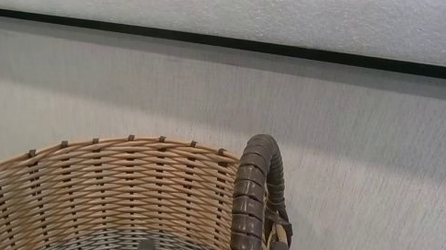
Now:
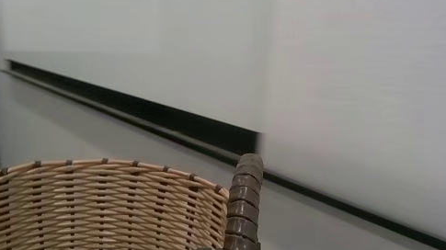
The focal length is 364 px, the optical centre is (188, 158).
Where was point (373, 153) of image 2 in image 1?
out of view
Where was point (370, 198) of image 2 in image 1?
[422, 43]
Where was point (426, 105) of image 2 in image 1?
out of view
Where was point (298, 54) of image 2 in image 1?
out of view
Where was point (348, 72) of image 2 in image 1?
out of view
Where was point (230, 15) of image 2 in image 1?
out of view
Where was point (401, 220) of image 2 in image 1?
out of view
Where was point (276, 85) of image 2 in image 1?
out of view
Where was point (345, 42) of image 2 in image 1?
out of view
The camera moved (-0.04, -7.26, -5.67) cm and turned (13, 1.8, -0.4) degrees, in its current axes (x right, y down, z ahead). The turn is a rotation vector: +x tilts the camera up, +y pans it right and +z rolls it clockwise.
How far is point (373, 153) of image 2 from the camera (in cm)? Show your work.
In image 1: out of view, so can't triangulate
Estimated depth ≈ 39.7 cm
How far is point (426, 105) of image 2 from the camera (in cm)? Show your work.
In image 1: out of view, so can't triangulate
Estimated depth ≈ 36.2 cm
